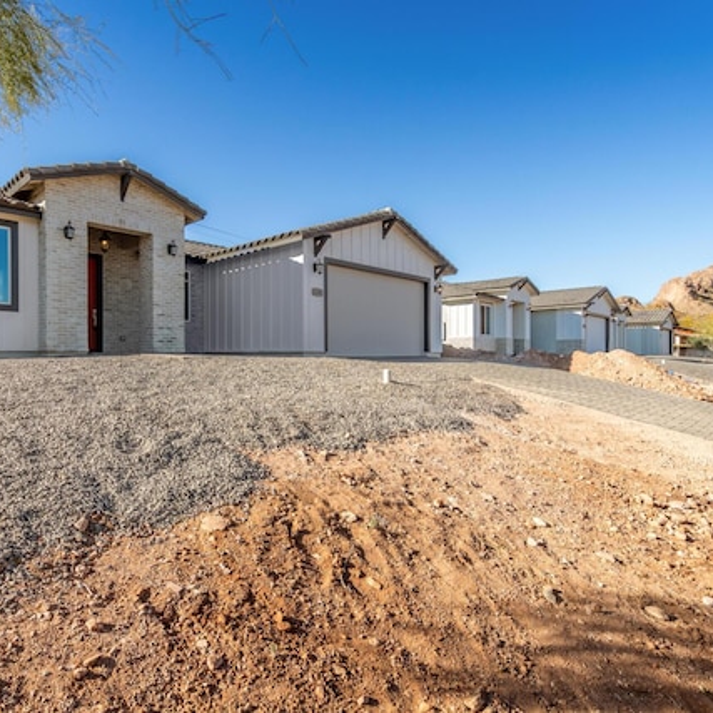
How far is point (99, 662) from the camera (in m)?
1.91
